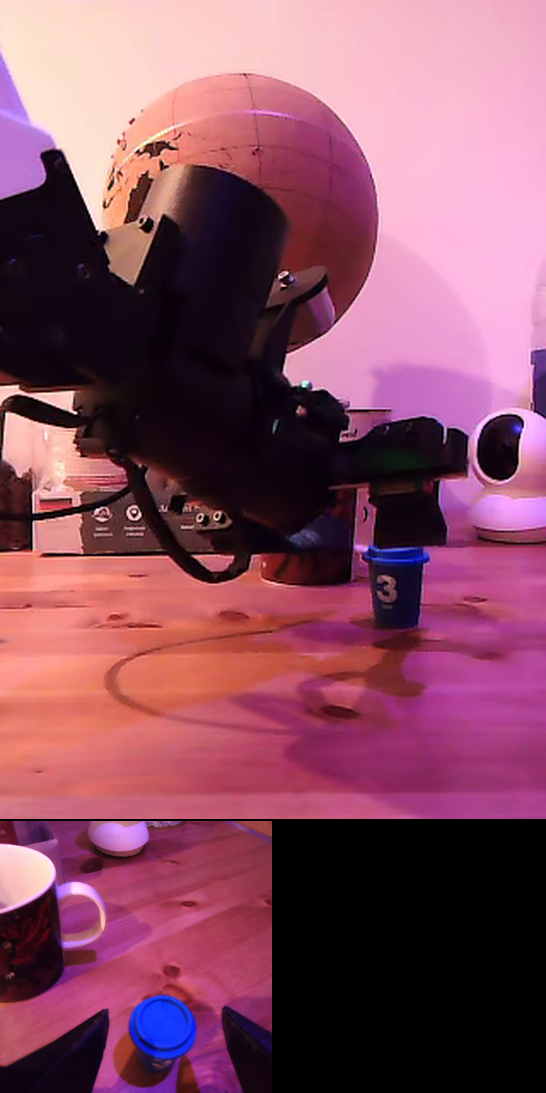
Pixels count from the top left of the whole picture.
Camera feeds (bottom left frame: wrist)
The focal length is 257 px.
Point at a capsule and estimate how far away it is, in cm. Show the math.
Location: (162, 1029)
Edge pixels: (133, 1042), (195, 1020)
Apparent size = √((195 - 133)² + (1042 - 1020)²) = 66 px
Real size ≈ 3.5 cm
Distance from the camera = focal length × real size / apparent size = 257 × 3.5 / 66 = 13.6 cm
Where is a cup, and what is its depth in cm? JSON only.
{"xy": [10, 926], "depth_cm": 13.6}
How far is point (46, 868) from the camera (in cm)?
16.7
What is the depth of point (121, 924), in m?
0.251
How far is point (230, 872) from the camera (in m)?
0.349
